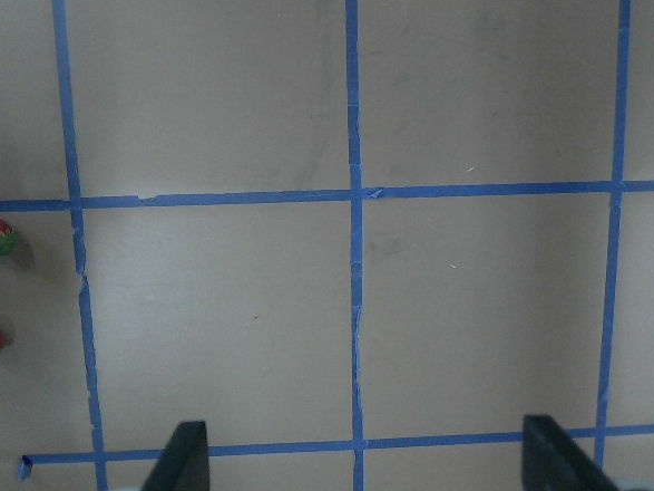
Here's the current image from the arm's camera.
**Question:** From the camera, how far is pixel <155, 325>? I need it in cm. Tell me briefly.
**Answer:** About 46.3 centimetres from the camera.

**Question:** What distance separates pixel <196, 331> from the camera? I need it in cm. Tell me briefly.
**Answer:** Looks like 46.6 centimetres.

**Question:** I'm checking: pixel <652, 112> further than 70 centimetres from the camera? Return a boolean.
**Answer:** False

**Question:** What's the distance from my viewpoint to pixel <588, 69>? I need it in cm. Tell me briefly.
**Answer:** About 44.9 centimetres.

**Question:** Please report the distance between the lens and pixel <305, 12>. I need it in cm. Tell me briefly.
**Answer:** Around 43.0 centimetres.

**Question:** Between pixel <155, 325> and pixel <148, 98>, what's the distance? I need it in cm. Tell me briefly.
**Answer:** 19.7 centimetres or so.

**Question:** Estimate depth: pixel <148, 98>. I need it in cm. Answer in a sentence.
**Answer:** The camera is 43.4 centimetres from pixel <148, 98>.

